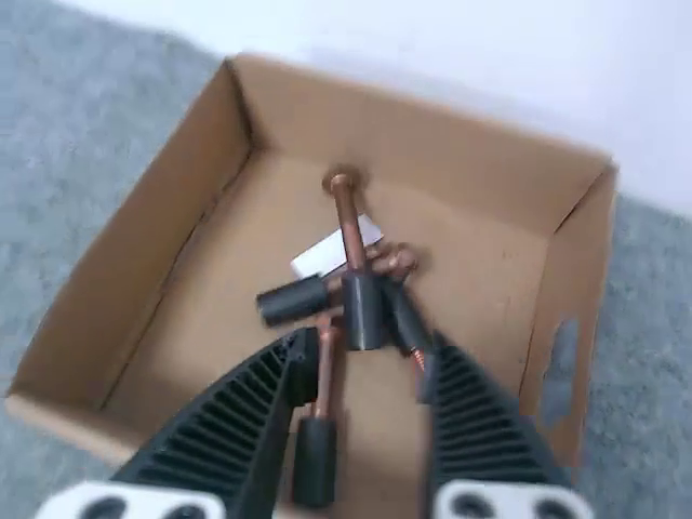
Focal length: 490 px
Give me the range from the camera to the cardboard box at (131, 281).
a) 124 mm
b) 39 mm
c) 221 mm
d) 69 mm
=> c) 221 mm
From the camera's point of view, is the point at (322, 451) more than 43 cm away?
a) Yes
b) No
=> b) No
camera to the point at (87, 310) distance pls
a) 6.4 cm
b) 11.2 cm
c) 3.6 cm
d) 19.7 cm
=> d) 19.7 cm
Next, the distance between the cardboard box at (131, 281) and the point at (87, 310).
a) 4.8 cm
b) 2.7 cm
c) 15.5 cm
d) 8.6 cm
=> b) 2.7 cm
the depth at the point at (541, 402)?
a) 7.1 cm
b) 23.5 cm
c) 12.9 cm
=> b) 23.5 cm
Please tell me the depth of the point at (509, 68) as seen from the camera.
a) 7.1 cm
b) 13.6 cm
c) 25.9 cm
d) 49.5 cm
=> c) 25.9 cm
